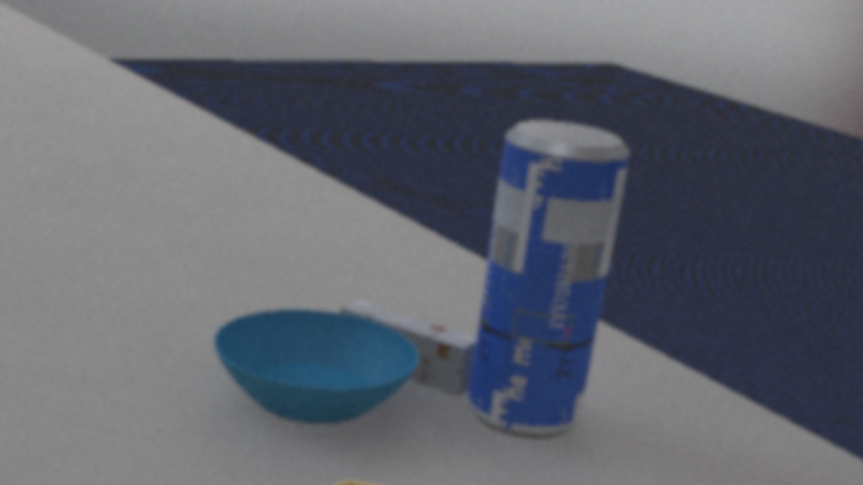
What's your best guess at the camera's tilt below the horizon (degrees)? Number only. 17
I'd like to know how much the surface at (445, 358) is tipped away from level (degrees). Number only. 89
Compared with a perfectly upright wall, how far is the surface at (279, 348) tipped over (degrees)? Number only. 41
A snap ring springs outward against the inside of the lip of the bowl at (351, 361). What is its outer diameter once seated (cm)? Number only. 9
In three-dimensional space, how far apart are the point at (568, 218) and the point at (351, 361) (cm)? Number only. 14
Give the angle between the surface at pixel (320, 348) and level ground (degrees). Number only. 49
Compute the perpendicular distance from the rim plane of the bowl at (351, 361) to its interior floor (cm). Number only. 2
